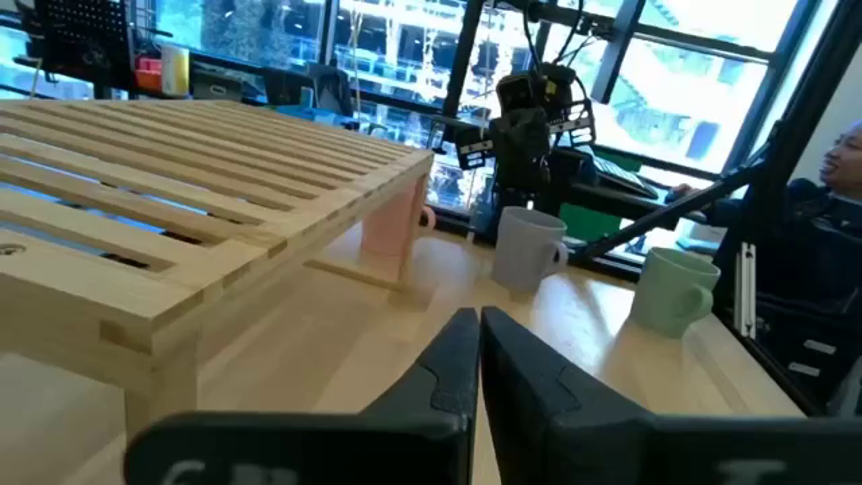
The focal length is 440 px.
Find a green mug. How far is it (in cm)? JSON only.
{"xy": [678, 282], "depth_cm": 56.3}
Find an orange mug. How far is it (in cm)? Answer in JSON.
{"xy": [387, 222], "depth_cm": 59.6}
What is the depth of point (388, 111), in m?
3.19
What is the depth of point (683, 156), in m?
3.19
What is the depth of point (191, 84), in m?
1.64
